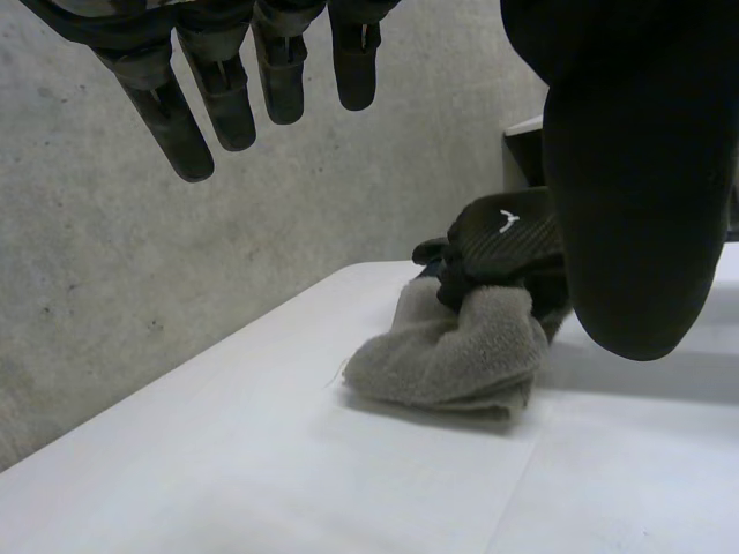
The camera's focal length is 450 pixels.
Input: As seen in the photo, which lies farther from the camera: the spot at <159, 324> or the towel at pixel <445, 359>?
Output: The spot at <159, 324>.
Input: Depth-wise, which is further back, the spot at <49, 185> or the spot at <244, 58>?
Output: The spot at <244, 58>.
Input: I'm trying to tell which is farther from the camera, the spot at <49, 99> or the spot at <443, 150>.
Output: The spot at <443, 150>.
